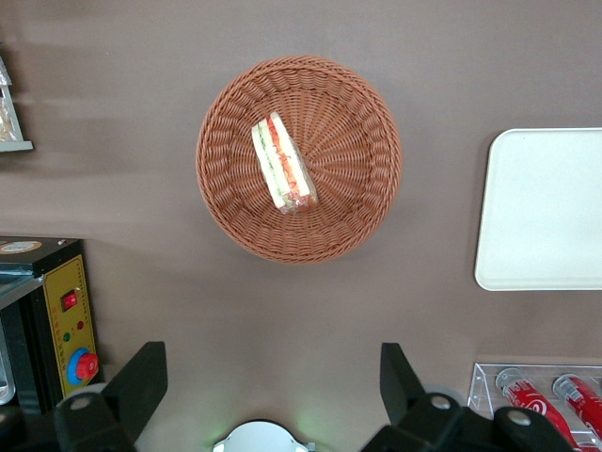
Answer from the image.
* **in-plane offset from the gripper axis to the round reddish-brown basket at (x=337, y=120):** 2.5in to the right / 5.9in up
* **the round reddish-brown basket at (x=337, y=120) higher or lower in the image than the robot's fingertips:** higher
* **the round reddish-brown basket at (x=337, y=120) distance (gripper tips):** 17.2in
